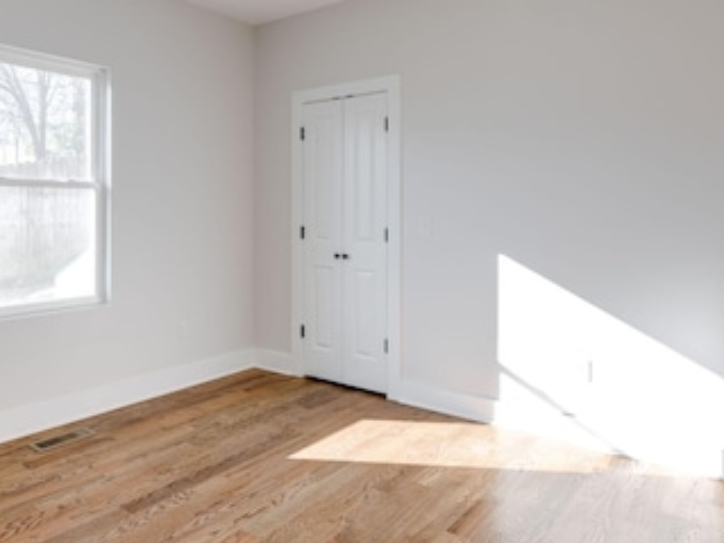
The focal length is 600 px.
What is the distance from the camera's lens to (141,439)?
328 cm

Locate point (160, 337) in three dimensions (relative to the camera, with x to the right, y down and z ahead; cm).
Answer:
(-143, 46, 409)

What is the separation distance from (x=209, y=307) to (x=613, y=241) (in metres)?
2.72

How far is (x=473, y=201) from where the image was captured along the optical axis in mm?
3872

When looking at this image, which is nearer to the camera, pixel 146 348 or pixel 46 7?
pixel 46 7

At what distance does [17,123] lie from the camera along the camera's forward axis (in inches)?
125

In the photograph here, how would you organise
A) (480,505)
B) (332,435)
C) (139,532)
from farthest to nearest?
(332,435) > (480,505) > (139,532)

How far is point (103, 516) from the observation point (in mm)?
2449

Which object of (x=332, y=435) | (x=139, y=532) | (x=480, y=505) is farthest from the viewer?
(x=332, y=435)

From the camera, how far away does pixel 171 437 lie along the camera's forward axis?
333 centimetres

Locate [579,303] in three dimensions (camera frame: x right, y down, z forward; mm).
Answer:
(1162, 162, 3595)

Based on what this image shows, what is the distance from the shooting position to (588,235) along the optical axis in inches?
139

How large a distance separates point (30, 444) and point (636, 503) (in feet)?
9.82

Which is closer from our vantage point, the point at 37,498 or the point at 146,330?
the point at 37,498

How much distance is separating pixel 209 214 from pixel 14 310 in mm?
1621

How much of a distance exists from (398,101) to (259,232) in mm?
1561

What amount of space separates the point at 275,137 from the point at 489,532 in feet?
10.4

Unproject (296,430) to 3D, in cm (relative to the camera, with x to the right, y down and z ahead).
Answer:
(-41, 92, 357)

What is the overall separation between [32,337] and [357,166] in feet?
7.94

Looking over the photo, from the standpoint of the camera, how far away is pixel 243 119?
4.68 meters

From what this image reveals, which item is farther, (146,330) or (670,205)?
(146,330)

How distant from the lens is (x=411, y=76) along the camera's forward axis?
402 cm

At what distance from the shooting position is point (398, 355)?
4235 millimetres
